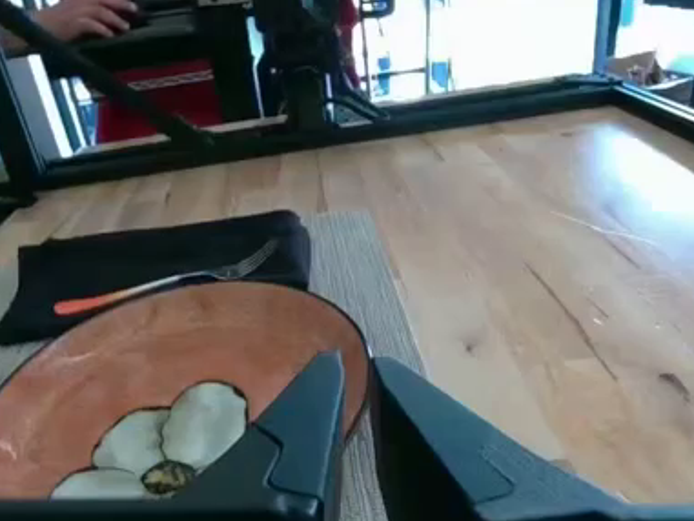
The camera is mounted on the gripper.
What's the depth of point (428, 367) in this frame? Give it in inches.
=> Roughly 13.1 in
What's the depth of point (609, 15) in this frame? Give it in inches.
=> Roughly 120.7 in
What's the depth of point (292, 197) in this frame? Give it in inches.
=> Roughly 23.2 in
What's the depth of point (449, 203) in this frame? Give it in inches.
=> Roughly 20.9 in
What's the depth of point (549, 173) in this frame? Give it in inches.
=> Roughly 22.3 in
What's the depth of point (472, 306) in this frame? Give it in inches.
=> Roughly 15.0 in
